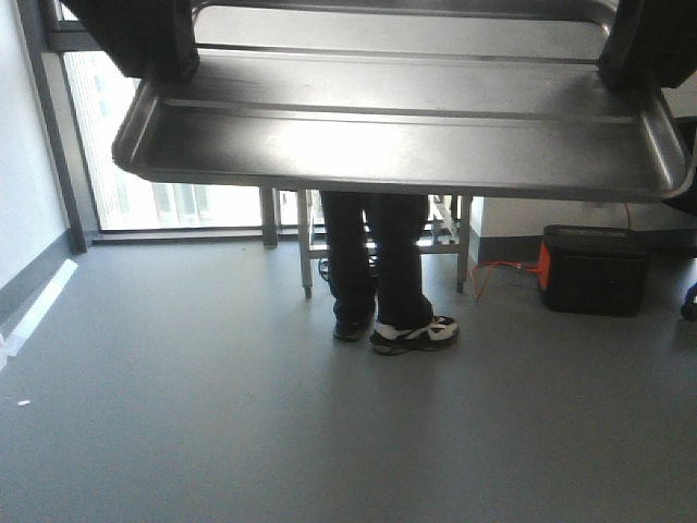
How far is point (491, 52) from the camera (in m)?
0.280
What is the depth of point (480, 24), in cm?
29.7
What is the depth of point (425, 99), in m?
0.255
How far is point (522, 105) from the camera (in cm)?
25.3
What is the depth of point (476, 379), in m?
1.564
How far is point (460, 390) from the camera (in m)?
1.532
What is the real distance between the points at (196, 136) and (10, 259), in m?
2.078
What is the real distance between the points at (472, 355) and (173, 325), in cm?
106.4
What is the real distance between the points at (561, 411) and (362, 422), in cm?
52.9
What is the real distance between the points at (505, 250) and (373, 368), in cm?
95.3
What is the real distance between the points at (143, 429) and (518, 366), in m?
1.076
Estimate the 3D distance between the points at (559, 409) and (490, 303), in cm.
59.6
